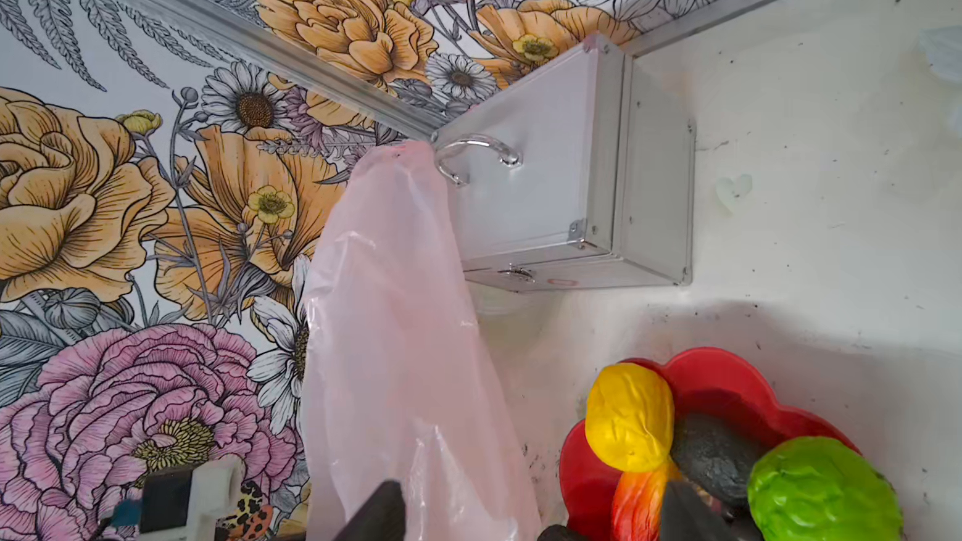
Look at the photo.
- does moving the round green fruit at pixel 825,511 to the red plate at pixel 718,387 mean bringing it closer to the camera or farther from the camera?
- Farther.
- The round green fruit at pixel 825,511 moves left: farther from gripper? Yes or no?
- No.
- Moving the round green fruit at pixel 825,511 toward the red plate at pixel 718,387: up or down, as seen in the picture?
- Up.
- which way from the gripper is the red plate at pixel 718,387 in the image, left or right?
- Right.
